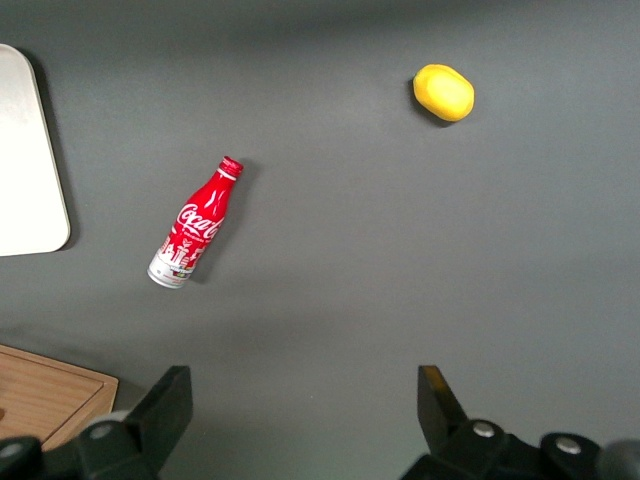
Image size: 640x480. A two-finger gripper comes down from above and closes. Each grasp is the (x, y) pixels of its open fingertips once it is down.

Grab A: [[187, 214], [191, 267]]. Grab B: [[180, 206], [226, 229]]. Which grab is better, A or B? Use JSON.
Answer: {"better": "B", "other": "too_narrow"}

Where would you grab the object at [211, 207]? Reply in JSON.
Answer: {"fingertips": [[177, 207], [223, 235]]}

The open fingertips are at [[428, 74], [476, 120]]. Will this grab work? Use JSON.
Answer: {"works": false, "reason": "finger_hits_object"}

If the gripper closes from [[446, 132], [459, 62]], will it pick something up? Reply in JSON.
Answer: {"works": true}

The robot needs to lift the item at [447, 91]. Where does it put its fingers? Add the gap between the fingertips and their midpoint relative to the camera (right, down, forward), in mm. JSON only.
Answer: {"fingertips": [[423, 118], [458, 68]], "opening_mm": 76, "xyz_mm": [153, -192, 502]}

